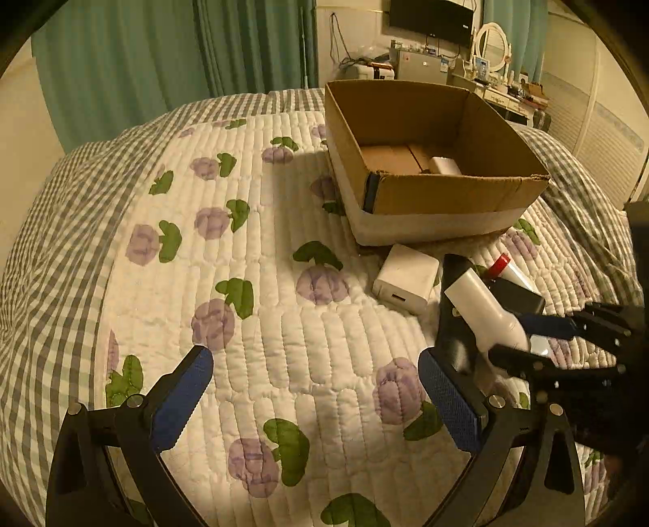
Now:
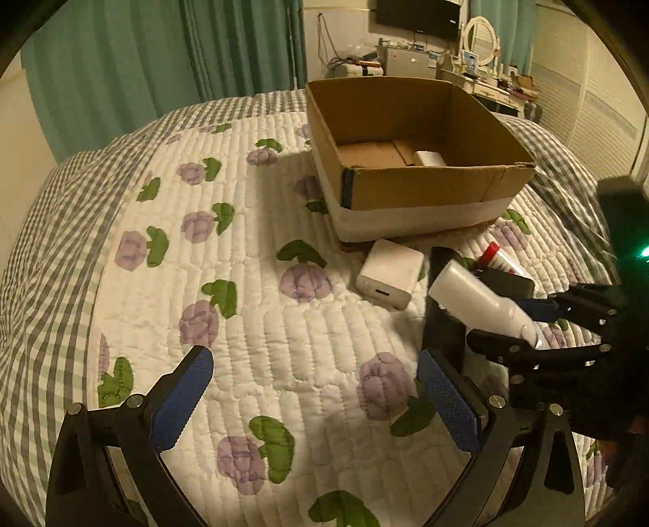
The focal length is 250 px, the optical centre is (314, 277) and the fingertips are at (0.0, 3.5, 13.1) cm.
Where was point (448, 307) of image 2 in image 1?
[462, 314]
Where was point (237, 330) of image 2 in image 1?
[253, 331]
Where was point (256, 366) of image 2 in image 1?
[273, 368]
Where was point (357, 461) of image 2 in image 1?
[370, 464]
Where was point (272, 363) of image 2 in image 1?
[289, 365]
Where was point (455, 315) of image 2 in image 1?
[467, 323]
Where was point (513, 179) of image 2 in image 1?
[528, 191]
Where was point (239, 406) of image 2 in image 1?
[253, 408]
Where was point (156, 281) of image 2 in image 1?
[168, 277]
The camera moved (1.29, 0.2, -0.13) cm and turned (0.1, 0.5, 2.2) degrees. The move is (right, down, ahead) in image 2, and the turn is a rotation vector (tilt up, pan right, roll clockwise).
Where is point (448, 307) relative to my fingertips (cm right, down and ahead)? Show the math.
Same point in image 1: (462, 314)
Lens distortion: too large to triangulate
Depth ≈ 16.7 cm
Right of the camera ≈ 10.0 cm
Down from the camera ≈ 2.2 cm
Offset = (right, down, depth) − fingertips = (10.0, 2.2, 16.7) − (0.0, 3.5, 13.1) = (10.0, -1.3, 3.6) cm
Between the fingers? no
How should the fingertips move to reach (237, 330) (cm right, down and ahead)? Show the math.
Same point in image 1: (253, 331)
Lens distortion: too large to triangulate
Depth ≈ 17.7 cm
Right of the camera ≈ -5.8 cm
Down from the camera ≈ 4.0 cm
Offset = (right, down, depth) − fingertips = (-5.8, 4.0, 17.7) − (0.0, 3.5, 13.1) = (-5.8, 0.5, 4.6) cm
Between the fingers? no
